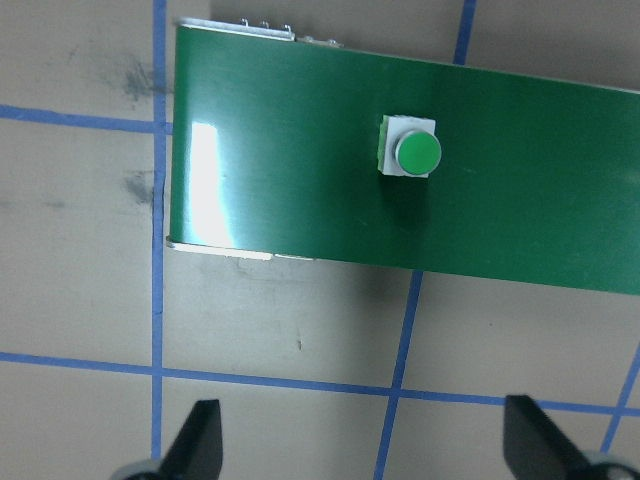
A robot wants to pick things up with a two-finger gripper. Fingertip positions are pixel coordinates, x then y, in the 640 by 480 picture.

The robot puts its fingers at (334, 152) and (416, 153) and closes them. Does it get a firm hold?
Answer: No

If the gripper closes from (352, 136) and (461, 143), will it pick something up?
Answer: Yes

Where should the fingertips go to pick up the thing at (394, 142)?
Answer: [[365, 144], [447, 145]]

